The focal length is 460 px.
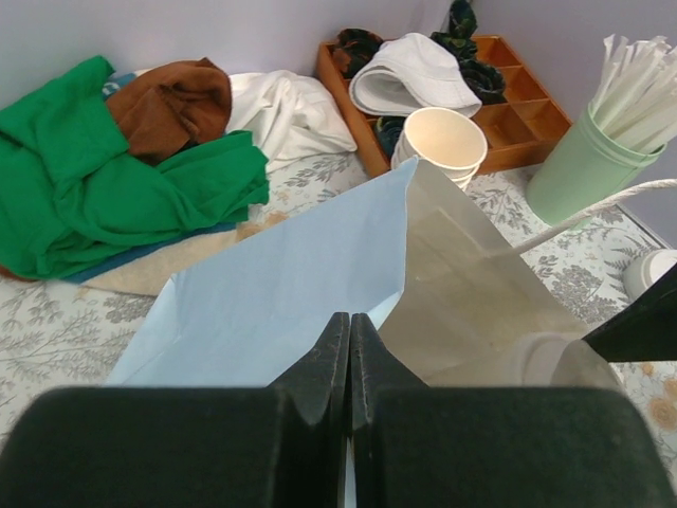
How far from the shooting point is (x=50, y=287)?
0.48m

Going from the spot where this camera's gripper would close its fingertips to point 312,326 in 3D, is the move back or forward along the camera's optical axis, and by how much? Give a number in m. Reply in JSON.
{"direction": "forward", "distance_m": 0.038}

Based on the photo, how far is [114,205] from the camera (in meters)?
0.44

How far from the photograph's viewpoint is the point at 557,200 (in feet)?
2.02

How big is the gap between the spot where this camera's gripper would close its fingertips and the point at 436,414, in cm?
11.7

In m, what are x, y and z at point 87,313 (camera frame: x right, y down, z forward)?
(-0.255, 0.061, 0.471)

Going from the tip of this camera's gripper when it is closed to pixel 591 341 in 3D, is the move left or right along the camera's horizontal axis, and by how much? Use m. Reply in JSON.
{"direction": "right", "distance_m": 0.111}

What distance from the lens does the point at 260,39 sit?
61.8cm

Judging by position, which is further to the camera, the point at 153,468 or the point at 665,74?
the point at 665,74

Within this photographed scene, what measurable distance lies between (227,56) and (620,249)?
0.61 metres

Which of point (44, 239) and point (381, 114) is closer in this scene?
point (44, 239)

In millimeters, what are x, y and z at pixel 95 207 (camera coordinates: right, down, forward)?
(-226, -43, 433)

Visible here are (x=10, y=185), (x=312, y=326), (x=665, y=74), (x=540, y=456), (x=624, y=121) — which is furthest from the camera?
(x=624, y=121)

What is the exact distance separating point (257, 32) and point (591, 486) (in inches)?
26.15

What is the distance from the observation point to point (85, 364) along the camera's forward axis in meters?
0.45

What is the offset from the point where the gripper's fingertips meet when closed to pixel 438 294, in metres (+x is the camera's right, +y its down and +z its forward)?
(0.051, 0.002, 0.101)

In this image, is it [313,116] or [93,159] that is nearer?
[93,159]

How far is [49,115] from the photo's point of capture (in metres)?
0.44

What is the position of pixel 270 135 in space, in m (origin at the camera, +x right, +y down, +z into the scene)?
(-0.086, -0.151, 0.587)

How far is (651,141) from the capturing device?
1.735 ft

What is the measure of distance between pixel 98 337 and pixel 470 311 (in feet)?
1.24

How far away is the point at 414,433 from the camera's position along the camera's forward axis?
3.2 cm

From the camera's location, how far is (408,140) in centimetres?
44.9

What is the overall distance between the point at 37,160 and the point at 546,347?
0.46m

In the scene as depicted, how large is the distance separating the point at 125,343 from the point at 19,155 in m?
0.20

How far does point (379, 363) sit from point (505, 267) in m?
0.15

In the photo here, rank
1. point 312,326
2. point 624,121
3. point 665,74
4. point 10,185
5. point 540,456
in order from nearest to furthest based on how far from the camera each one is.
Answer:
point 540,456
point 312,326
point 10,185
point 665,74
point 624,121
